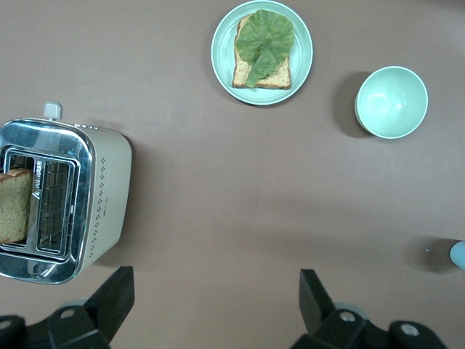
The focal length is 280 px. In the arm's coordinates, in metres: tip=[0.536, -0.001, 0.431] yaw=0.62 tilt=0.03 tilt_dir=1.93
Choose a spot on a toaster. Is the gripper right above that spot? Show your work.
Toaster: at (78, 163)
Spot straight below the gripper: (228, 194)
Error right in the picture ≈ -0.219 m
Error up in the picture ≈ 0.073 m
Picture right, in the arm's axes = (cos(yaw), sin(yaw)) = (cos(0.62), sin(0.62)) = (0.814, 0.581)
Picture up, in the arm's axes = (-sin(yaw), cos(yaw)) = (-0.581, 0.814)
Move = error right × picture right + error up × picture up = -0.219 × (0.814, 0.581) + 0.073 × (-0.581, 0.814) = (-0.221, -0.068) m
New position = tip + move = (0.536, -0.001) + (-0.221, -0.068) = (0.315, -0.069) m
Distance to move = √((-0.221)² + (-0.068)²) = 0.231 m
Lined up (within 0.02 m)? 0.231 ≥ 0.02, so no
